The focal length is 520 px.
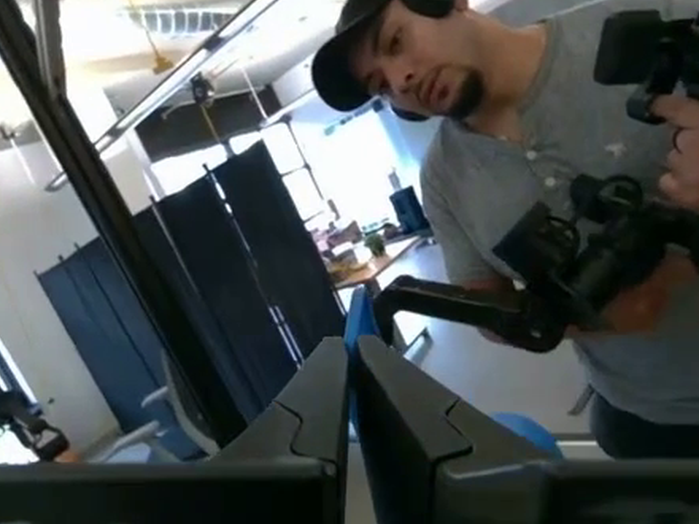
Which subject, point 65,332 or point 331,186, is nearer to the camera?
point 65,332

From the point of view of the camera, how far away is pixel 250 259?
2.43 metres

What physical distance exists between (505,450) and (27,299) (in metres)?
3.93

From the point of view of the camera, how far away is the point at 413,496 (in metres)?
0.07

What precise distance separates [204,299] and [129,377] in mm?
1281

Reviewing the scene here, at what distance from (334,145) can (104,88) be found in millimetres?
1895

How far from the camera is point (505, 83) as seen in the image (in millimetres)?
535

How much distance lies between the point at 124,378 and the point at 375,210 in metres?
2.21

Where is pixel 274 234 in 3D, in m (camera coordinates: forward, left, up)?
(2.544, 0.381, 0.138)

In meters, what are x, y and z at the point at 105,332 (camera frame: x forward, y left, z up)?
(3.171, 1.574, -0.455)

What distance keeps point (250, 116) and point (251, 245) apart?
1983mm

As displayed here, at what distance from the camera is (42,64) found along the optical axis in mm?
397

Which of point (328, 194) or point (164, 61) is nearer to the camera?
point (164, 61)

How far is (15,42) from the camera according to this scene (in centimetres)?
40.1

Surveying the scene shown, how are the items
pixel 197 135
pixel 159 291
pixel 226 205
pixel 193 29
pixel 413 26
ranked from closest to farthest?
pixel 159 291 → pixel 413 26 → pixel 226 205 → pixel 193 29 → pixel 197 135

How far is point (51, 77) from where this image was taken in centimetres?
39.6

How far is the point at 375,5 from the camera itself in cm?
53.7

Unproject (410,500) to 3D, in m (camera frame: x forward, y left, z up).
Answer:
(0.069, -0.008, -0.032)

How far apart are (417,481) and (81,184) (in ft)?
1.25

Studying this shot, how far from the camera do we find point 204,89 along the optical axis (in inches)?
150.48

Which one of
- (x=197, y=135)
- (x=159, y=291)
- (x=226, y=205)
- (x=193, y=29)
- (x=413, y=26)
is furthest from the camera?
(x=197, y=135)

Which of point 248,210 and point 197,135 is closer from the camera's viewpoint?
point 248,210

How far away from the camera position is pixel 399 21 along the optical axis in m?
0.54
